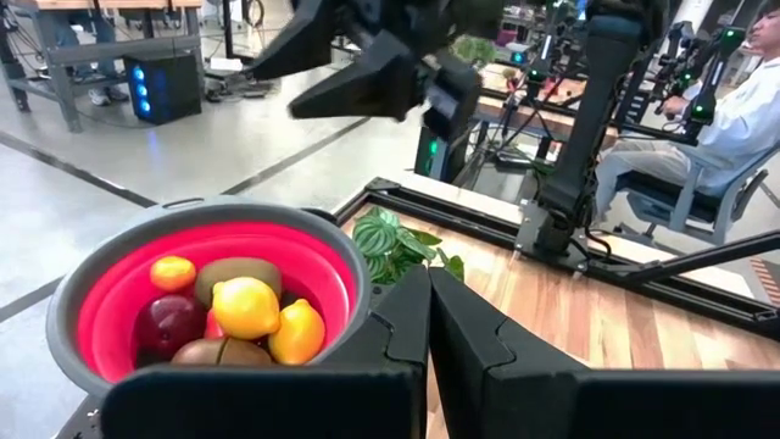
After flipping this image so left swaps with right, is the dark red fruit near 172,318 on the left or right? Right.
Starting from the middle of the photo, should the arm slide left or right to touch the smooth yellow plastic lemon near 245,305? Left.
